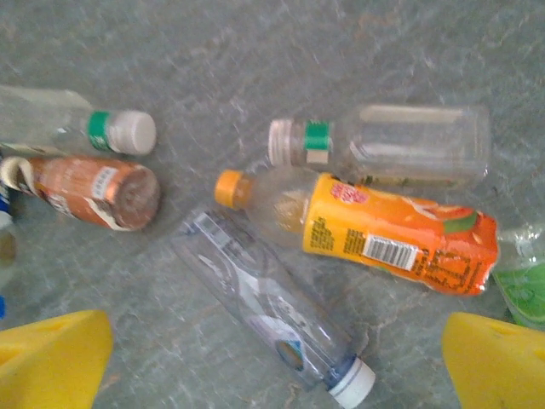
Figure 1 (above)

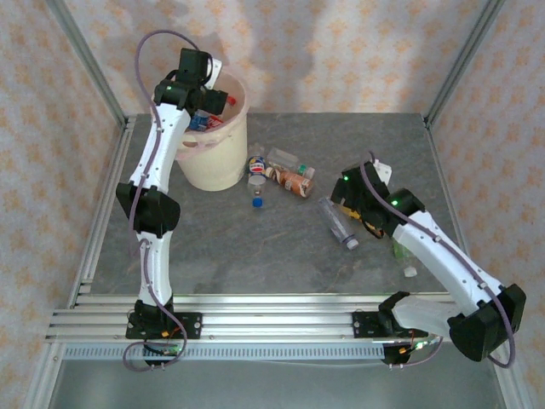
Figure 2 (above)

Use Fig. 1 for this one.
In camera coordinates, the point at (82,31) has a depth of 0.390 metres.
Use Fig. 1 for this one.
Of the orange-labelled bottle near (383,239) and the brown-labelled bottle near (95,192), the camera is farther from the brown-labelled bottle.
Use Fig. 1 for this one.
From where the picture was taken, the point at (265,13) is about 0.354 metres away.
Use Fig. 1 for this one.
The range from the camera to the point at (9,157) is 0.326 metres.
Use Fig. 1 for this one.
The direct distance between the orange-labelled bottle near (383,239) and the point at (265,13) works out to 0.274 metres.
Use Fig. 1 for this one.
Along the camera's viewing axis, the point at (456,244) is 0.213 metres out.
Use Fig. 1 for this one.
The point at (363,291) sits 0.274 metres from the camera.
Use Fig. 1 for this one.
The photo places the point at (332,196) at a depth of 0.235 metres.
